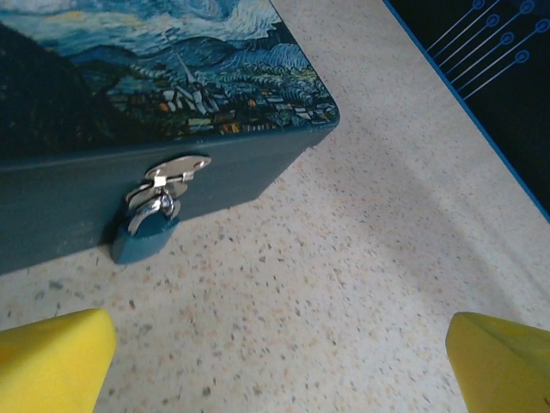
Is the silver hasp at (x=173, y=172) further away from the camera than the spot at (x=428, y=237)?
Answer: No.
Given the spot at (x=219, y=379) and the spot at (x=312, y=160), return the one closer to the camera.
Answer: The spot at (x=219, y=379).
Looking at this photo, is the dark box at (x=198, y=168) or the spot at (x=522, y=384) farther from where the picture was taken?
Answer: The dark box at (x=198, y=168).
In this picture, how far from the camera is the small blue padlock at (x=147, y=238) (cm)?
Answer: 13.4 centimetres.
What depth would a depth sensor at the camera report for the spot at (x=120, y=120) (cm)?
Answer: 9.1 centimetres.
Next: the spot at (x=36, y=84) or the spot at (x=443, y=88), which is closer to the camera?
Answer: The spot at (x=36, y=84).
